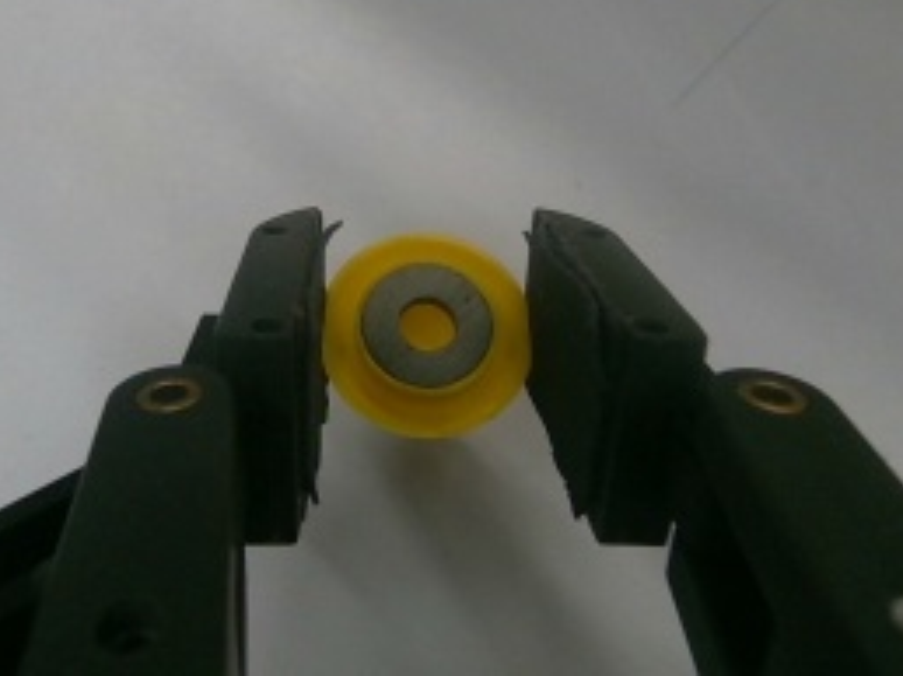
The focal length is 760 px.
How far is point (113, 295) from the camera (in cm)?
14.2
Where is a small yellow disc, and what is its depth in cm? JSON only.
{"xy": [425, 345], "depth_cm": 8.9}
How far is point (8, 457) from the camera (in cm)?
12.7
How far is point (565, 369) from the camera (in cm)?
8.3
